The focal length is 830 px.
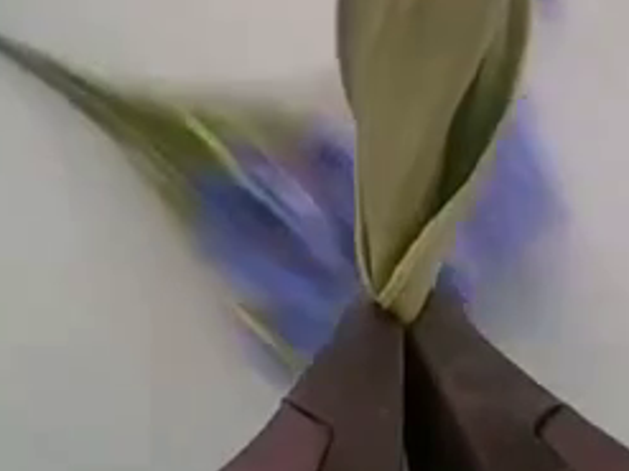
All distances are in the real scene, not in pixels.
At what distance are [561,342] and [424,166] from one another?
0.533 feet

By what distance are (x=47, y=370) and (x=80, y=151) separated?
0.285ft

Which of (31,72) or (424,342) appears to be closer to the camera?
(424,342)

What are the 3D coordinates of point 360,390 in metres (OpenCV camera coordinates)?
(0.004, 0.014, 0.077)

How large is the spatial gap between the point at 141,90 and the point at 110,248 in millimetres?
67

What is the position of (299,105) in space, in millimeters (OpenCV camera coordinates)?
(-6, -48, 305)

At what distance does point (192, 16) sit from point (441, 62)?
0.26 metres

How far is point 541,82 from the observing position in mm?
278

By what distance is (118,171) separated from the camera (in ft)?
1.05

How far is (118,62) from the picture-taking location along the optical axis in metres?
0.34

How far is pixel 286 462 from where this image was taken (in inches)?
2.54

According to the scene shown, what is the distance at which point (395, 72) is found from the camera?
9.7 cm

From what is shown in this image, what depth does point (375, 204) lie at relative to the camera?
0.10 meters

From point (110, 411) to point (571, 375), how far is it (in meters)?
0.15

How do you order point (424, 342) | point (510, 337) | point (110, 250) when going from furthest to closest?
point (110, 250), point (510, 337), point (424, 342)

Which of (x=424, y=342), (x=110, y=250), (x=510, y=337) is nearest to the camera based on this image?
(x=424, y=342)

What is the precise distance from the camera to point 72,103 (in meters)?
0.34

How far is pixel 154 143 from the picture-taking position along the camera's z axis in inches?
12.48

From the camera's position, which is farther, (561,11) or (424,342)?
(561,11)

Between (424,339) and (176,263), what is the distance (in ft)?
0.70

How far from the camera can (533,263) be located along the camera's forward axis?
0.26 meters

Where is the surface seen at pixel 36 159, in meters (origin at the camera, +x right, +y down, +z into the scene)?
(-0.111, -0.031, 0.332)

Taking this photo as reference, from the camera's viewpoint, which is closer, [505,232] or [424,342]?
[424,342]
